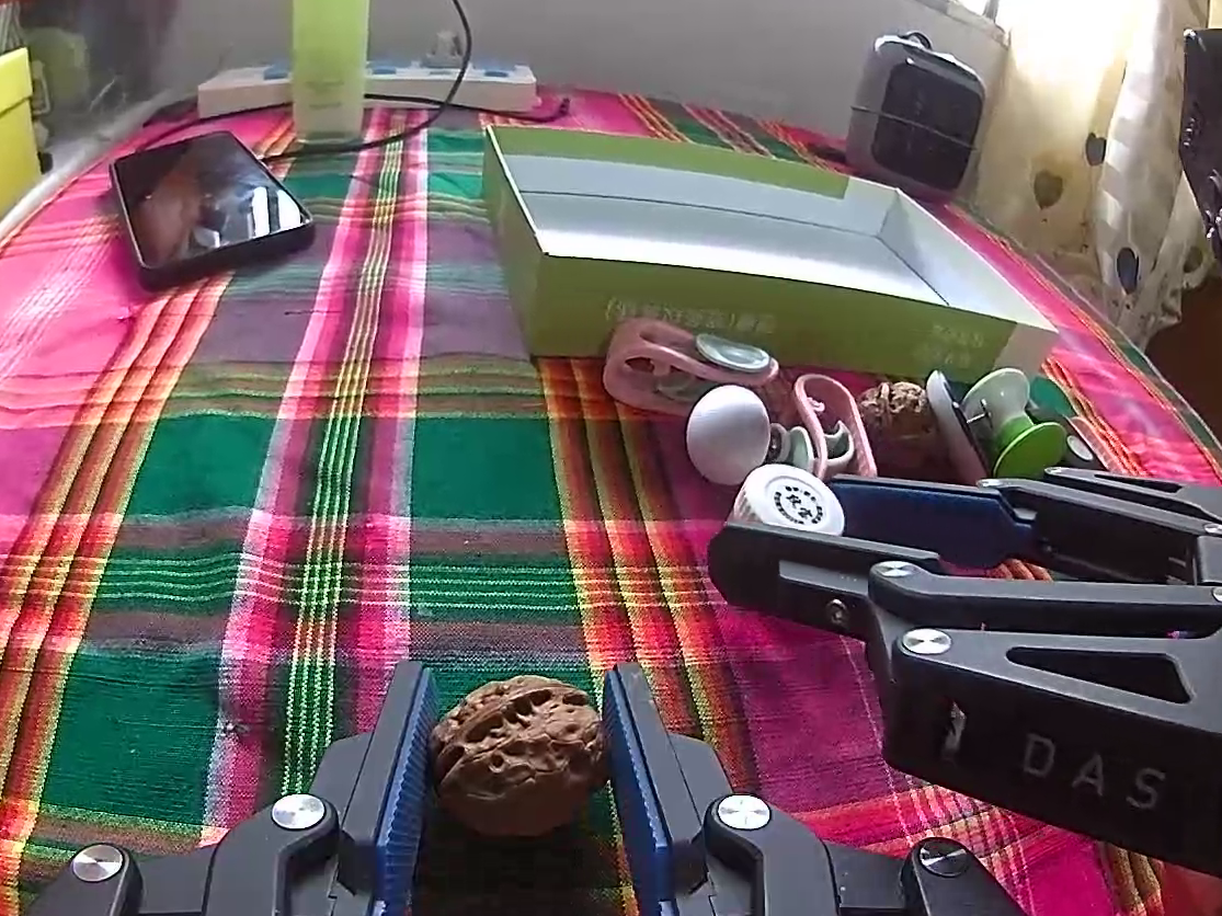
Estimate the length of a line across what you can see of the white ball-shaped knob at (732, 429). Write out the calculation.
Physical size ≈ 2.5 cm
Opposite edges: (695, 467), (762, 400)
Apparent size = √((762 − 695)² + (467 − 400)²) = 95 px
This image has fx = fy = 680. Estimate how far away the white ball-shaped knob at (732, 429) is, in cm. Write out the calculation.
Distance from the camera = focal length × physical size / apparent size = 680 × 2.5 / 95 = 17.9 cm
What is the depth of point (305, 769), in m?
0.115
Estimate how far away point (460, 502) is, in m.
0.164
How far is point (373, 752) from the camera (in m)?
0.091
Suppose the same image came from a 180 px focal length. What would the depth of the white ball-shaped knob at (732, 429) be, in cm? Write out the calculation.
Distance from the camera = focal length × physical size / apparent size = 180 × 2.5 / 95 = 4.7 cm
